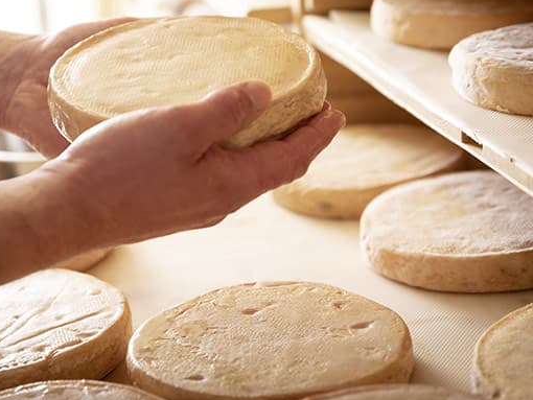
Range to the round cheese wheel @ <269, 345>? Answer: 90.0 centimeters
